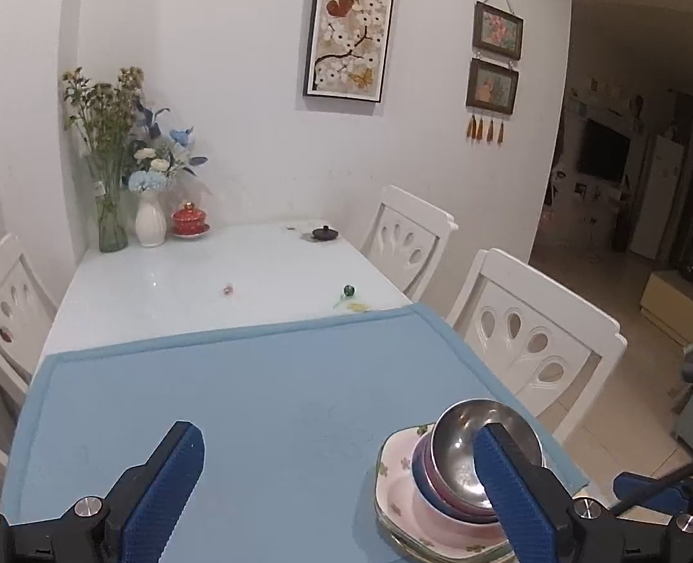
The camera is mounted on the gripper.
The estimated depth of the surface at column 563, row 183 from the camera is 140.8in.
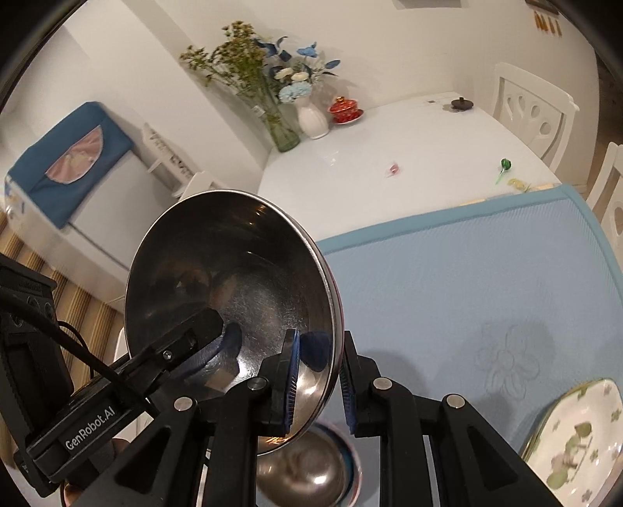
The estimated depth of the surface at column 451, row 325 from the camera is 10.9in.
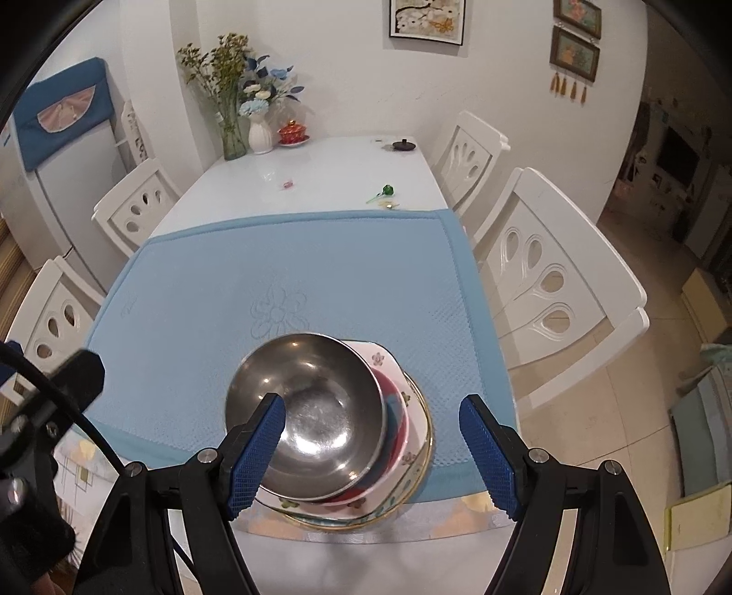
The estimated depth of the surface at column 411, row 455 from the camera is 9.2in.
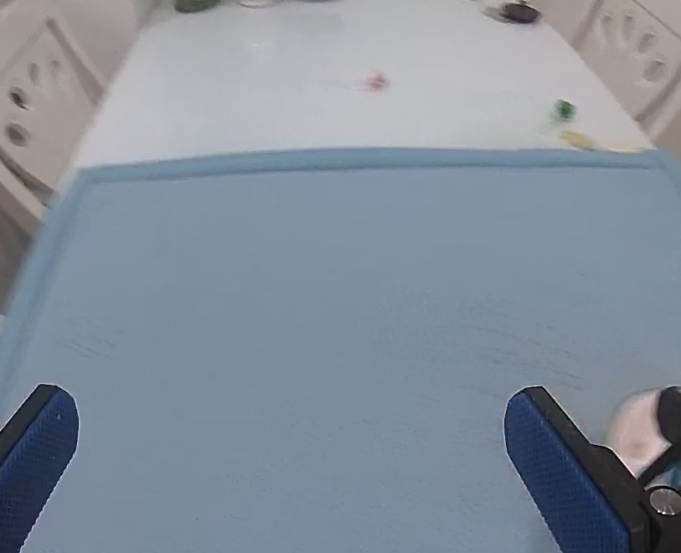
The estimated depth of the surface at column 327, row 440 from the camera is 14.0in.
